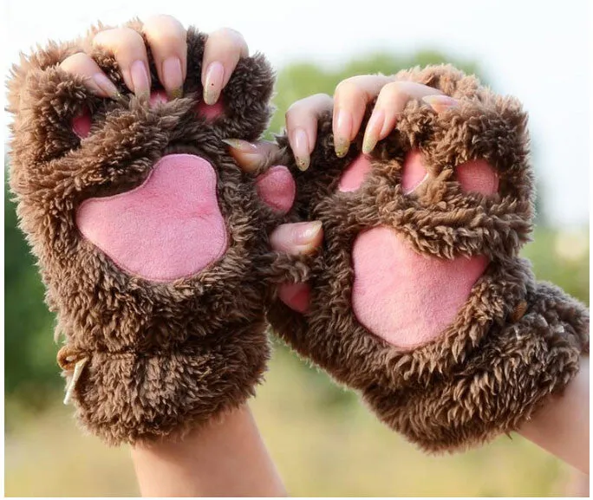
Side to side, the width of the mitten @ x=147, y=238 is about 11.3 cm.
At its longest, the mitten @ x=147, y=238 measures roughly 18.0 cm.
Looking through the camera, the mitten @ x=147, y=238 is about 44.6 cm away.
